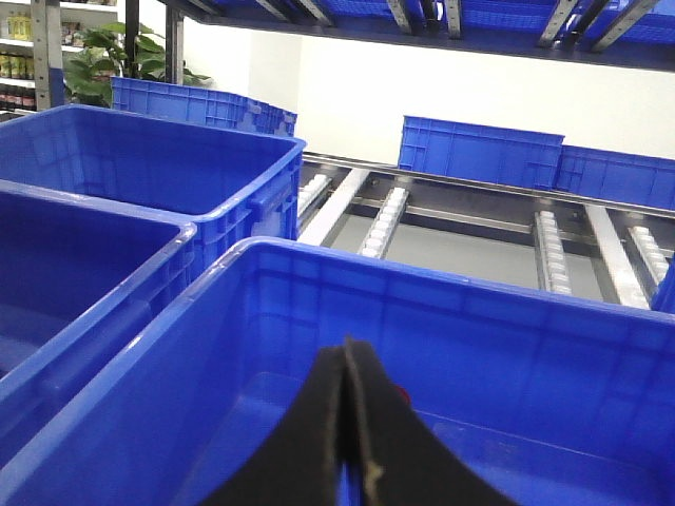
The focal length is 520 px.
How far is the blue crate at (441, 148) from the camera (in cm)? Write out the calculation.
Physical size ~ 41.7 cm
Opposite edges: (402, 143), (557, 163)
Size in pixels = sqrt((557 - 402)**2 + (163 - 143)**2) = 156 px
Distance = focal length * physical size / size in pixels = 520 * 41.7 / 156 = 139.0 cm
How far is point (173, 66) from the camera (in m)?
2.125
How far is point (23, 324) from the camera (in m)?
0.609
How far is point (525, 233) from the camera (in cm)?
107.6
